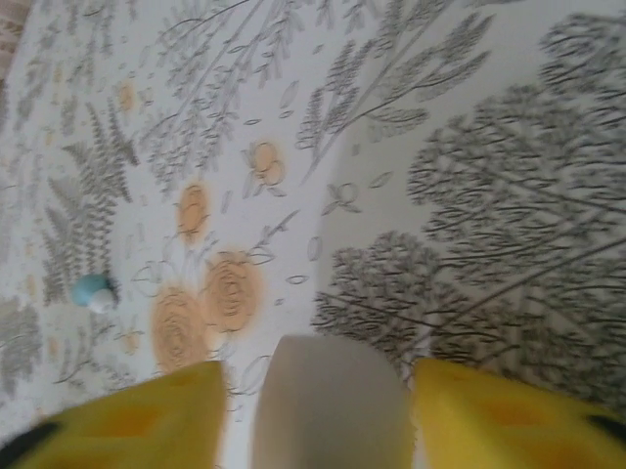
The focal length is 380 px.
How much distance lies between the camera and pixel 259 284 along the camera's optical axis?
0.436 feet

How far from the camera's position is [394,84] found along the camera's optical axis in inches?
3.97

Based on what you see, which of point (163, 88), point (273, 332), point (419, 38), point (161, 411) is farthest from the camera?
point (163, 88)

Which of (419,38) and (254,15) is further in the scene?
(254,15)

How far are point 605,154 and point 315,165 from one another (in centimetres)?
7.2

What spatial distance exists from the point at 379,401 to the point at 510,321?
3.4cm

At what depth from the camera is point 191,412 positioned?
0.223ft

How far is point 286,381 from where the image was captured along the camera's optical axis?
0.302 feet

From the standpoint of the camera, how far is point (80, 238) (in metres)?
0.226

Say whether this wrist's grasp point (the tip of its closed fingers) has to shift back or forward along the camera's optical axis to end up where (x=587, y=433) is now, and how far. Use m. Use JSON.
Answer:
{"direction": "back", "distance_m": 0.035}

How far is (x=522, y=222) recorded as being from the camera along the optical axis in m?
0.083

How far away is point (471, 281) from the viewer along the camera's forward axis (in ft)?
0.293

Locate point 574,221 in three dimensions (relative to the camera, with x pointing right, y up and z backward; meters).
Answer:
(0.053, 0.003, -0.077)

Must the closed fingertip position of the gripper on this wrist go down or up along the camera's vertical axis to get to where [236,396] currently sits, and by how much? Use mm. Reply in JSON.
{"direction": "down", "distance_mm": 25}

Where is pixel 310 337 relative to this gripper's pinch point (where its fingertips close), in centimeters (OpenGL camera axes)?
(-0.3, 0.3, -2.5)

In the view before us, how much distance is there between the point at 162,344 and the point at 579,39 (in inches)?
7.04

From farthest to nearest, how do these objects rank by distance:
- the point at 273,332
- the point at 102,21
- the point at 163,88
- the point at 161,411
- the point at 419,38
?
the point at 102,21, the point at 163,88, the point at 273,332, the point at 419,38, the point at 161,411

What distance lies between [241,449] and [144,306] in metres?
0.082

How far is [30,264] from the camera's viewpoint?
282 mm

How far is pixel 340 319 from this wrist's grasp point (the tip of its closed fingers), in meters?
0.023

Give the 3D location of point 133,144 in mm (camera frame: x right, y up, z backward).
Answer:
(-89, 44, -186)

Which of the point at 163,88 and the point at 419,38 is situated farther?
the point at 163,88

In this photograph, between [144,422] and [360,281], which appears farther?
[360,281]

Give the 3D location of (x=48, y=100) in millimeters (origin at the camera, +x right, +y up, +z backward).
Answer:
(-183, 92, -258)

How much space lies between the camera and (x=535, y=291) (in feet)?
0.266

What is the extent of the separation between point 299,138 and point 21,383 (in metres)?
0.327

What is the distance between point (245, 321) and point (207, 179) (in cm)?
5.7
